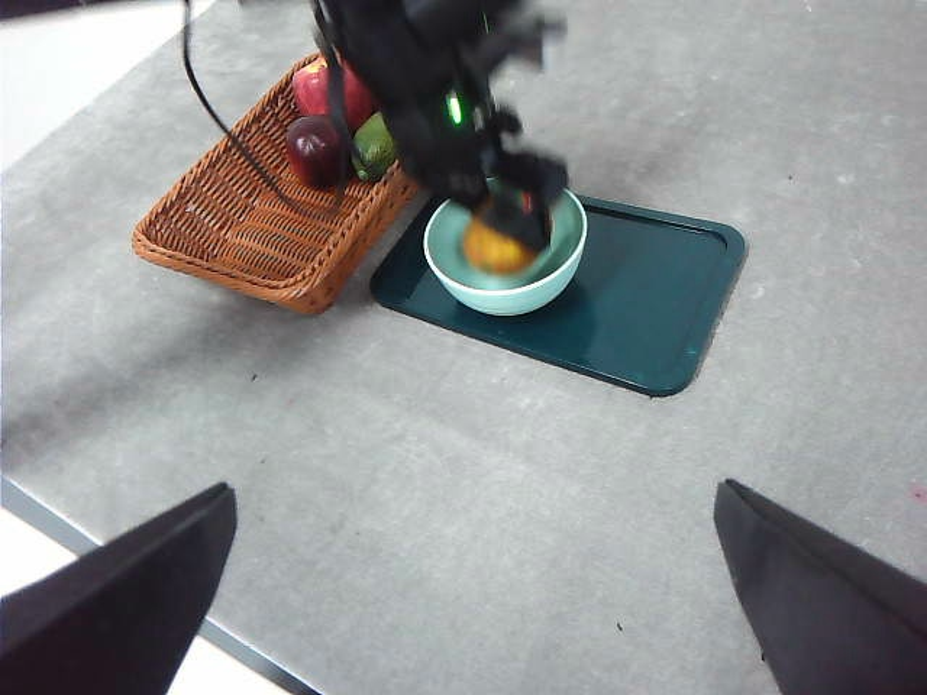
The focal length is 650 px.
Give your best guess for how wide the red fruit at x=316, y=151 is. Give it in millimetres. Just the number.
54
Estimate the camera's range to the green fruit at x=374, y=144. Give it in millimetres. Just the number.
561
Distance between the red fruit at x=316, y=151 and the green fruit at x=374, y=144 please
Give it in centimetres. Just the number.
5.2
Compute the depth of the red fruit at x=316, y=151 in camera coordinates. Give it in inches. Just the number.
22.4
